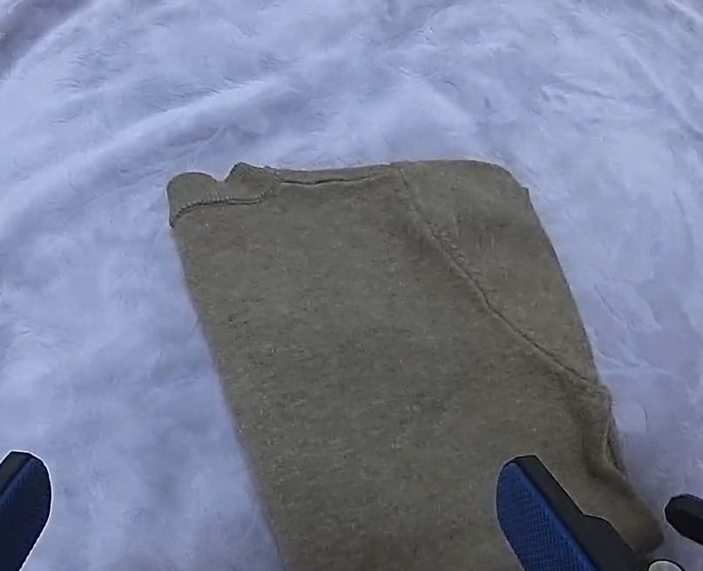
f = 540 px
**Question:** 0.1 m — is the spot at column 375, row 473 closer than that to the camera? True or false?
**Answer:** false

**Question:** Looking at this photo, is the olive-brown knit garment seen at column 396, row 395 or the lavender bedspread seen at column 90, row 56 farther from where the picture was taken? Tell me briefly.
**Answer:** The farther one is the lavender bedspread.

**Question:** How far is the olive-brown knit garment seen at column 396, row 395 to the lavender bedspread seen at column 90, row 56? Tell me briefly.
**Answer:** I'd say 0.324 m.

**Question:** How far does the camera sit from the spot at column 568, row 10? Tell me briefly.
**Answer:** The depth is 0.393 m.

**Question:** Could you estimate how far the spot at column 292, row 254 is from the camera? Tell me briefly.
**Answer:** The spot at column 292, row 254 sits about 0.293 m away.

